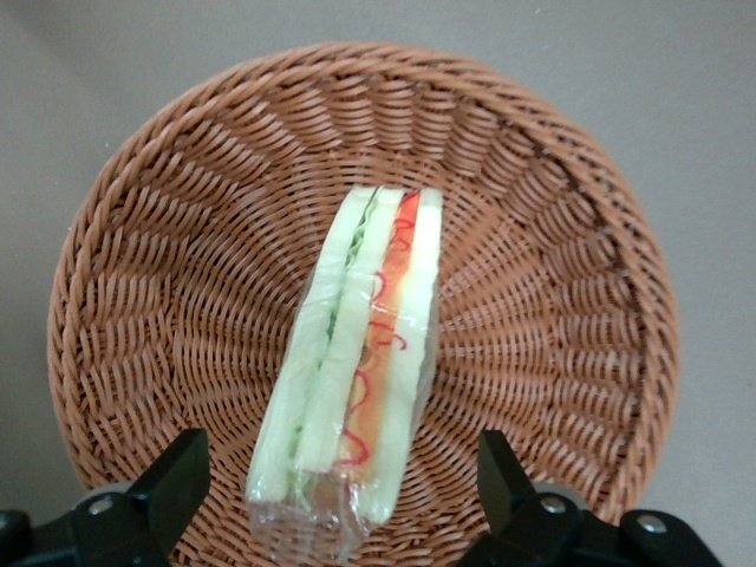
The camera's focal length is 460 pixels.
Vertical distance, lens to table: 25.9 cm
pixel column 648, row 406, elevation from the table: 5.8 cm
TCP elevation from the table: 10.4 cm
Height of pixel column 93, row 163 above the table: 0.0 cm
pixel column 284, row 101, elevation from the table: 4.1 cm
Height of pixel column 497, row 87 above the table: 4.9 cm
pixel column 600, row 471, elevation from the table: 4.8 cm
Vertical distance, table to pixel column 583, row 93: 0.0 cm
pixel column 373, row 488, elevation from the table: 12.4 cm
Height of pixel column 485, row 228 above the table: 1.5 cm
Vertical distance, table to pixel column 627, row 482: 5.5 cm
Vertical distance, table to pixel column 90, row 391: 4.8 cm
